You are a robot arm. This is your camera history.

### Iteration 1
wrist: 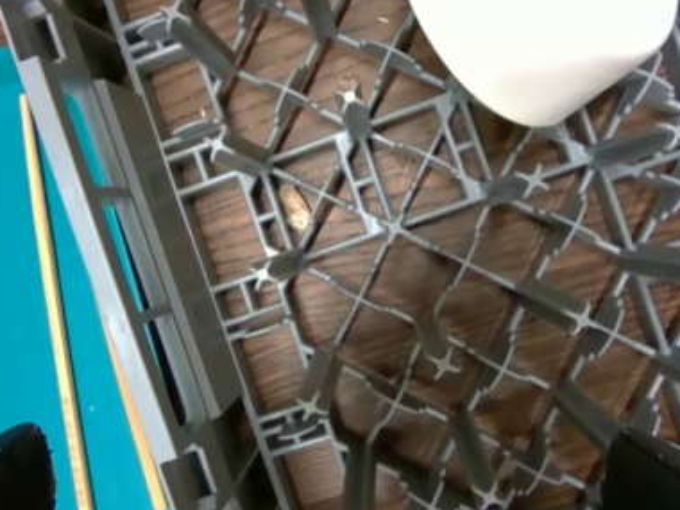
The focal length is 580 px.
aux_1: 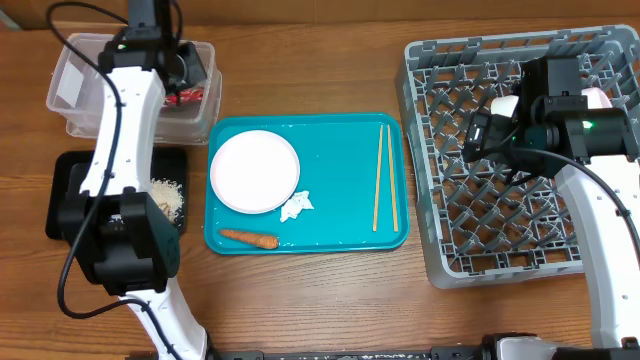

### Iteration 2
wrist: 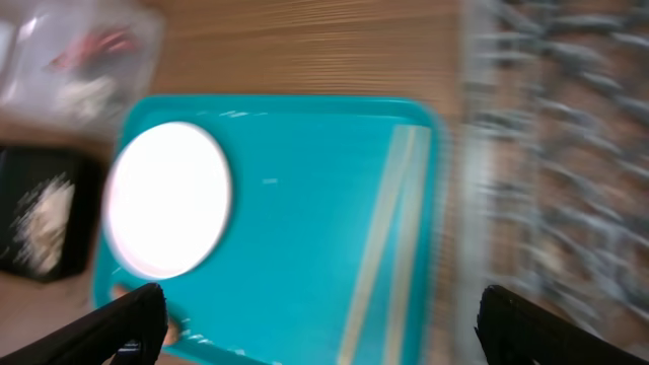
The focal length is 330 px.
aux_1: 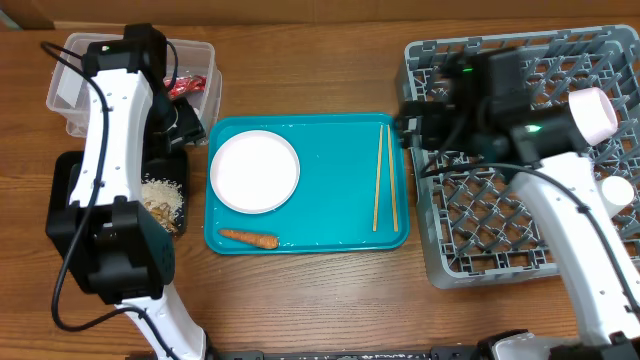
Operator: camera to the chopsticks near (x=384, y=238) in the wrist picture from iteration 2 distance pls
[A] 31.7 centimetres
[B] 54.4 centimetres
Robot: A
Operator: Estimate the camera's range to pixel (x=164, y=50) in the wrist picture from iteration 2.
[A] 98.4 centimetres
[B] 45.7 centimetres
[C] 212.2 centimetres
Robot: B
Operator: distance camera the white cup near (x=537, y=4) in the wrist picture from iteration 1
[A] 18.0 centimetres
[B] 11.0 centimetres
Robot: A
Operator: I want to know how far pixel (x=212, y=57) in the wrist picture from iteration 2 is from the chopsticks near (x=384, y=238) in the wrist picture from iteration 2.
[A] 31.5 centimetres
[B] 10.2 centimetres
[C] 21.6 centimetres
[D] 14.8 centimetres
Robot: A
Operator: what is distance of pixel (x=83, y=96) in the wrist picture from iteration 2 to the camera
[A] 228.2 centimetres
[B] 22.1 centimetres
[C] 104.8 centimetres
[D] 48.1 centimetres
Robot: D
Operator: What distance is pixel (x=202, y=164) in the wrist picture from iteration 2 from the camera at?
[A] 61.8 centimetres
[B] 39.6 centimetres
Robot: B
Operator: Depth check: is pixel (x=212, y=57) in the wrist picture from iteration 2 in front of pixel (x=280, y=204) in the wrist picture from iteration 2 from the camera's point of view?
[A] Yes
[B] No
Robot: B
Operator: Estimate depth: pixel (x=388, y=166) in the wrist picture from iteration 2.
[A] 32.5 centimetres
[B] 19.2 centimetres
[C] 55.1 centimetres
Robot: A
